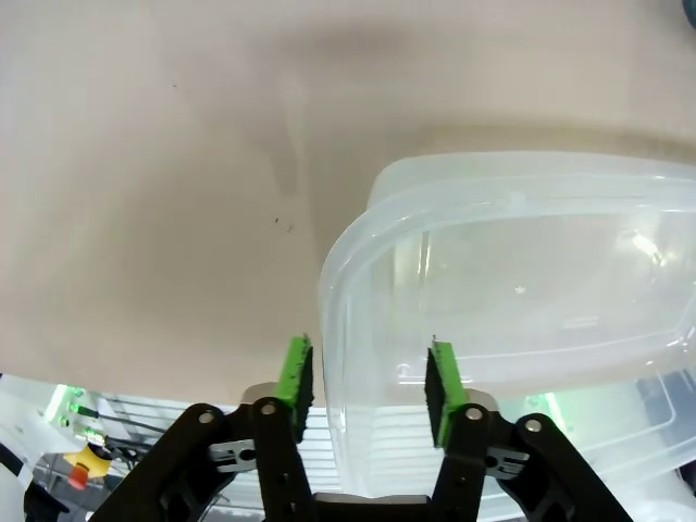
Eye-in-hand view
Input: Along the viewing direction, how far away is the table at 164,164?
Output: roughly 18.3 centimetres
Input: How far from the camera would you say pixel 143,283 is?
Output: roughly 22.4 centimetres
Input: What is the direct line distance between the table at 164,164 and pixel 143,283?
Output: roughly 8.2 centimetres
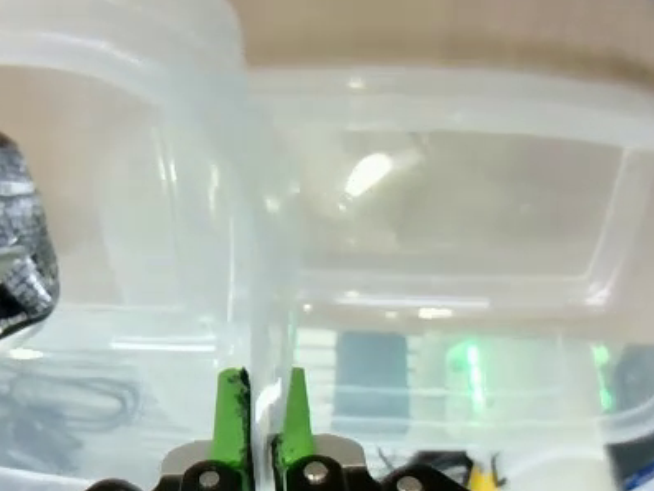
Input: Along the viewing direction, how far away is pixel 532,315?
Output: roughly 41.5 centimetres
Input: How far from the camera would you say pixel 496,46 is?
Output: roughly 29.7 centimetres
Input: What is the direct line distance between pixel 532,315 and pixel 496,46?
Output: roughly 20.2 centimetres
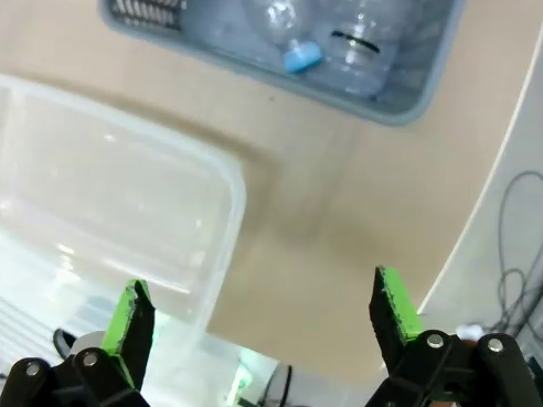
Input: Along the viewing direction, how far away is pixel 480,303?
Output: roughly 121.6 centimetres
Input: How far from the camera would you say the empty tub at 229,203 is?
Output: roughly 38.4 centimetres
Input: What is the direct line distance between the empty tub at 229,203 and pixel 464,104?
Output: roughly 24.4 centimetres
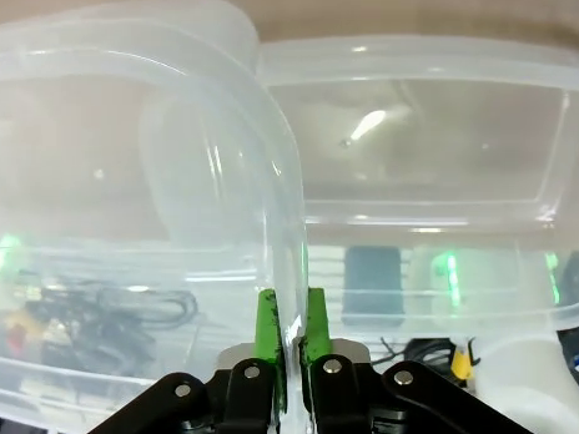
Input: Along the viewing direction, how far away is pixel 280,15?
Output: roughly 27.6 centimetres
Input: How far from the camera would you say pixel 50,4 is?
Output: roughly 27.4 centimetres
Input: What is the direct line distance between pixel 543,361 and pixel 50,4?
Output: roughly 55.9 centimetres
